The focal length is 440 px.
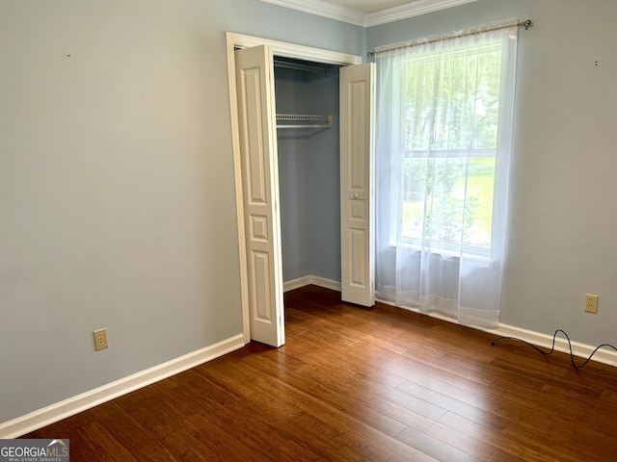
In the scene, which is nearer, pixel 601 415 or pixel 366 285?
pixel 601 415

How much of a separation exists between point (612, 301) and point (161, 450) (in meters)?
2.88

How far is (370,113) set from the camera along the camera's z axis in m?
3.73

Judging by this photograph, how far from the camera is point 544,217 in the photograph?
3.09 m

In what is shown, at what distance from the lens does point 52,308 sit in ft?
7.91

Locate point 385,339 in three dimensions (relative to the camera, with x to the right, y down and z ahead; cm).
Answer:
(60, 84, 341)

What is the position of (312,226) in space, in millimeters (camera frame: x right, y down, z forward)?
(47, -47, 4758)

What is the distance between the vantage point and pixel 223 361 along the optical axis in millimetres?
3131

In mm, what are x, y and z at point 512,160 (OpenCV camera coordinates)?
(1478, -514, 3176)

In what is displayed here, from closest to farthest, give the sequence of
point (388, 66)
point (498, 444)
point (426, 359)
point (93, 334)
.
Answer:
point (498, 444), point (93, 334), point (426, 359), point (388, 66)

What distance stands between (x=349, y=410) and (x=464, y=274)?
5.20ft

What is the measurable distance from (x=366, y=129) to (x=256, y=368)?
7.06 ft

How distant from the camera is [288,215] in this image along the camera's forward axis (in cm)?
460

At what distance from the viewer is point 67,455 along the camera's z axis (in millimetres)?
2184

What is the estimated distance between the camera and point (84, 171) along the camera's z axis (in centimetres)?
245

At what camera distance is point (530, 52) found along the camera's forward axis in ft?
9.84

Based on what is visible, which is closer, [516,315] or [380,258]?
[516,315]

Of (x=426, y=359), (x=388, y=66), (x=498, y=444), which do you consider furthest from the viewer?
(x=388, y=66)

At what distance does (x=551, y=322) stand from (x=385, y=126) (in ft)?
6.72

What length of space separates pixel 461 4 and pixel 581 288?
225cm

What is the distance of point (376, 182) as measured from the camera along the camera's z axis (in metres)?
4.02

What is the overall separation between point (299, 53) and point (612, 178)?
92.9 inches

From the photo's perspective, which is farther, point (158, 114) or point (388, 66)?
point (388, 66)
